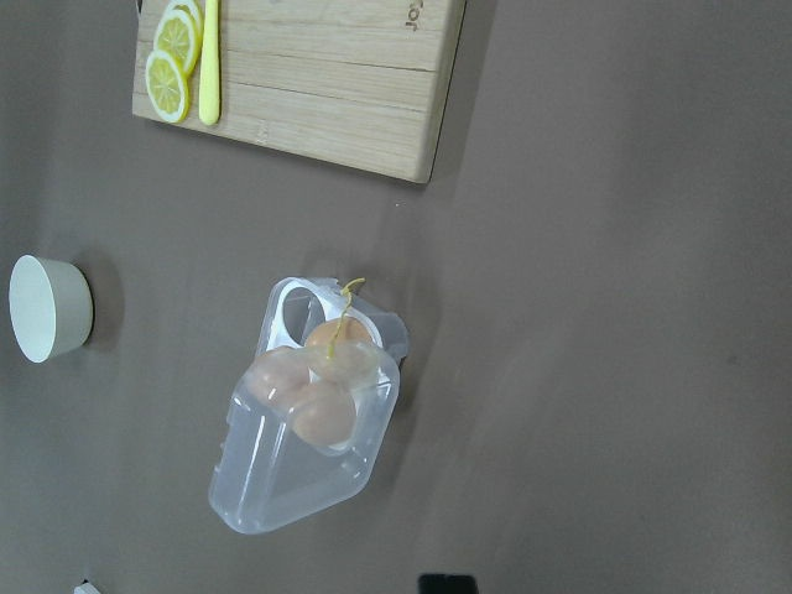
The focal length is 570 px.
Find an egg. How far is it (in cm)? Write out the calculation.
Position in the image: (323, 417)
Endpoints: (316, 444), (332, 383)
Apparent span = sqrt((332 - 316)**2 + (444 - 383)**2) = 63 px
Real span ~ 3.3 cm
Depth = focal length * real span / apparent span = 570 * 3.3 / 63 = 29.9 cm
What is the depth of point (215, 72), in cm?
44.3
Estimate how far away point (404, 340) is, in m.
0.380
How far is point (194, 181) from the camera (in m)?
0.510
